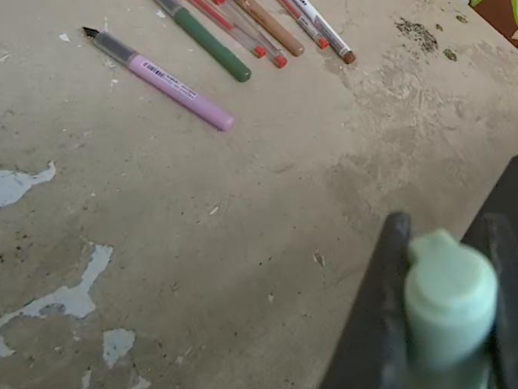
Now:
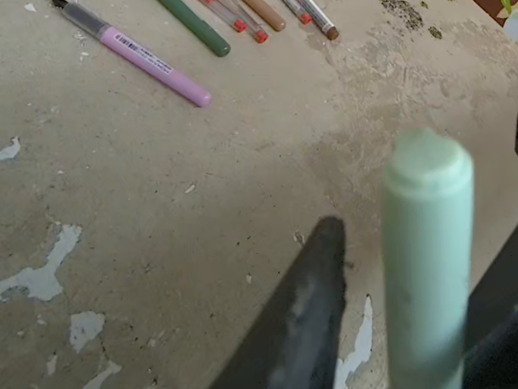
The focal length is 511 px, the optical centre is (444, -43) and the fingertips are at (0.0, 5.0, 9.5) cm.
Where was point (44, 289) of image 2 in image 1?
[79, 307]
